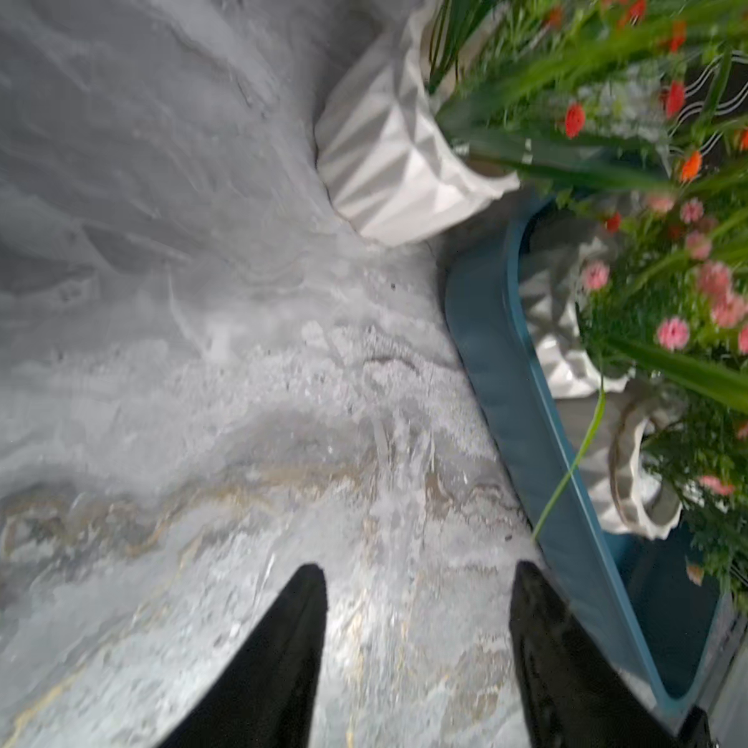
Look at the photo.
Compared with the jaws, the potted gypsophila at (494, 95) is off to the right.
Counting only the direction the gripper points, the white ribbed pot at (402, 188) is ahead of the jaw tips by 5.7 in.
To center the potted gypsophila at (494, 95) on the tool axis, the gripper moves 1.1 in to the right and 3.9 in up.
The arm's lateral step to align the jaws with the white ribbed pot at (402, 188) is 0.4 in to the left.
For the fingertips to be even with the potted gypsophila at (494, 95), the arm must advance 4.7 in.
